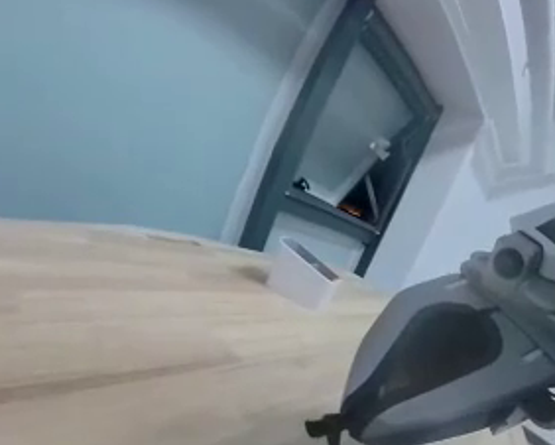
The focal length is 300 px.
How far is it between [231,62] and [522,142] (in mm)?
2317

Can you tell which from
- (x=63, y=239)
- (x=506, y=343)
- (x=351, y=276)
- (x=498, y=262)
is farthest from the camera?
(x=351, y=276)

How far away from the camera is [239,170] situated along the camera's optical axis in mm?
1214

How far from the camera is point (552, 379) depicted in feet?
0.287

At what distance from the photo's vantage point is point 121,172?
934 mm

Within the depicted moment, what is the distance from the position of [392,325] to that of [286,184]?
3.643ft

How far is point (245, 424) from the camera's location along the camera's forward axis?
0.611ft

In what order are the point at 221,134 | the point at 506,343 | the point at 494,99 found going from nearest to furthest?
1. the point at 506,343
2. the point at 221,134
3. the point at 494,99

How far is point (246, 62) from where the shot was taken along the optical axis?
1.081 meters

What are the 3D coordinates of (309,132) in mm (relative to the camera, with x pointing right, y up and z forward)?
(122, 358, 1226)

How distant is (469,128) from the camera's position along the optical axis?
5.652ft

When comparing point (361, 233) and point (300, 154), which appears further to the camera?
point (361, 233)

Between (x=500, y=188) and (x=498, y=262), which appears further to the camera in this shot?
(x=500, y=188)

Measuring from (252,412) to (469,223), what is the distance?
9.108ft

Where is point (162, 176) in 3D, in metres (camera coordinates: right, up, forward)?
(-0.380, 0.163, 1.027)

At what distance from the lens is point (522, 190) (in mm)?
2266

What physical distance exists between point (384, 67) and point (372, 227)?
0.938 m

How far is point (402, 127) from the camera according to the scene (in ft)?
6.428

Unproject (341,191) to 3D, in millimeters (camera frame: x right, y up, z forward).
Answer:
(437, 222, 2106)

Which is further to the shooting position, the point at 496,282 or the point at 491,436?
the point at 491,436

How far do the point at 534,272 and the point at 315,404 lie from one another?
0.697ft

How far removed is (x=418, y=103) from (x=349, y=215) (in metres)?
0.845

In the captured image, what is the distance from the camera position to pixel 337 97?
1.557m
